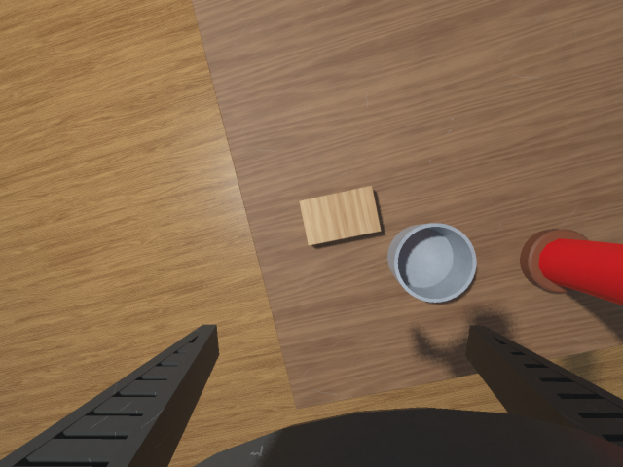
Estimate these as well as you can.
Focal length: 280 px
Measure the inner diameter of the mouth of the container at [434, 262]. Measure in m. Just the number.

0.094

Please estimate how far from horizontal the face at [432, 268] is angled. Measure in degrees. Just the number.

0

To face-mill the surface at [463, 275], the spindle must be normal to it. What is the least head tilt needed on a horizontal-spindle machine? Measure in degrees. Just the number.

3

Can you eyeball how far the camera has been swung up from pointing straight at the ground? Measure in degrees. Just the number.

5

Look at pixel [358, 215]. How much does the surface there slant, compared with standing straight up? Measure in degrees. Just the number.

90

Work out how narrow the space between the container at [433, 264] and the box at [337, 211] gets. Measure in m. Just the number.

0.024

